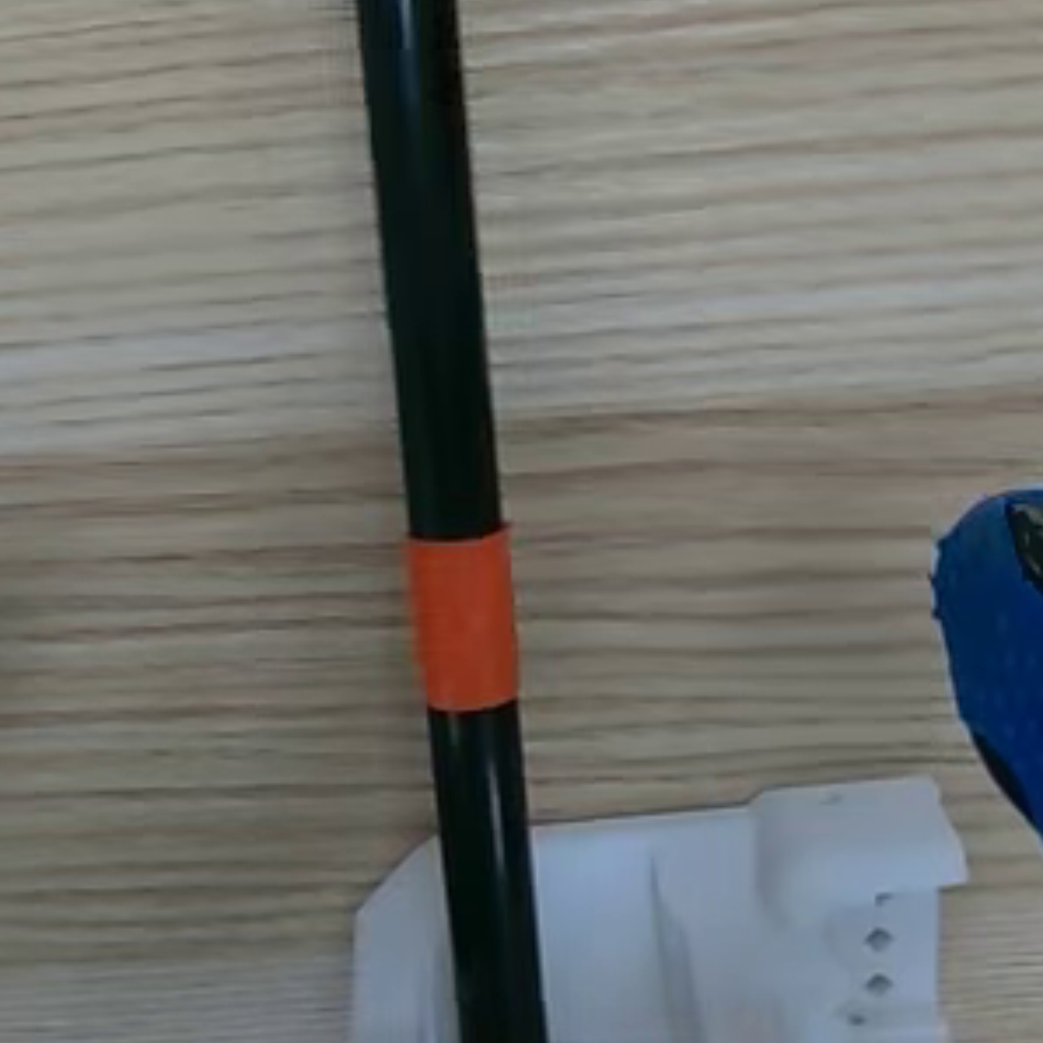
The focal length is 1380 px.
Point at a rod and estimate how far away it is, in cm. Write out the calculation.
Pixel: (421, 187)
Endpoints: (403, 464), (493, 455)
Size in pixels = √((493 - 403)² + (464 - 455)²) = 90 px
Actual size ≈ 1.1 cm
Depth = focal length · actual size / size in pixels = 1380 · 1.1 / 90 = 16.9 cm
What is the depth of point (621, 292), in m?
0.18
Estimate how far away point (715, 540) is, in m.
0.19
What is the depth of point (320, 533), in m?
0.19
